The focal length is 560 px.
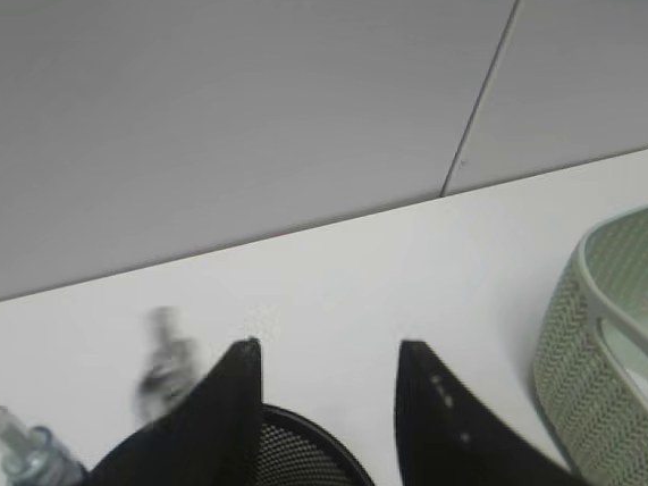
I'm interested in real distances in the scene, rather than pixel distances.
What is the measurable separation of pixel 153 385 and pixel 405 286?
0.144 metres

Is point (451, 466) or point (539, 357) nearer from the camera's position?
point (451, 466)

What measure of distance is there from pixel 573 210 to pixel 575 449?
7.22 inches

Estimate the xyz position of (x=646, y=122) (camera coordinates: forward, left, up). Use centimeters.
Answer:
(41.6, -23.7, 8.9)

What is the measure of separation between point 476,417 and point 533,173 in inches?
13.75

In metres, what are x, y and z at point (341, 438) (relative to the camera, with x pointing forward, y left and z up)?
(0.253, -0.008, -0.088)

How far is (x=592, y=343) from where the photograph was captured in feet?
0.714

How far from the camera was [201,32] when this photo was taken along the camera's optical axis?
221 millimetres

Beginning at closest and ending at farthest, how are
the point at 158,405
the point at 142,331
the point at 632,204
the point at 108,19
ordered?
the point at 108,19
the point at 158,405
the point at 142,331
the point at 632,204

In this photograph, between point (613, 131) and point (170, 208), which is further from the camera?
point (613, 131)

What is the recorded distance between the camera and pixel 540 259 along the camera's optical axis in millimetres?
347

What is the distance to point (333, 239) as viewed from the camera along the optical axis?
335mm

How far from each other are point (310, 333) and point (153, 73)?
0.478 feet

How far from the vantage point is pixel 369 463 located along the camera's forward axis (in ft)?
0.811

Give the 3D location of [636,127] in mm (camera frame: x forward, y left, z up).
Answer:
(416, -230, 85)

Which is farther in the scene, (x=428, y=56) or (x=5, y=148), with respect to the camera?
(x=428, y=56)

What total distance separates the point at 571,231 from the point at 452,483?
1.074 feet

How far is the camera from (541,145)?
0.381 m

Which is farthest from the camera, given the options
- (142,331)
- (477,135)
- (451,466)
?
(477,135)

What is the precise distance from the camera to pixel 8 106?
211 millimetres

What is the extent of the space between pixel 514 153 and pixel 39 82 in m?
0.287

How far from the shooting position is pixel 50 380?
253mm

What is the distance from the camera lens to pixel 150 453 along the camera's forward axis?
76mm
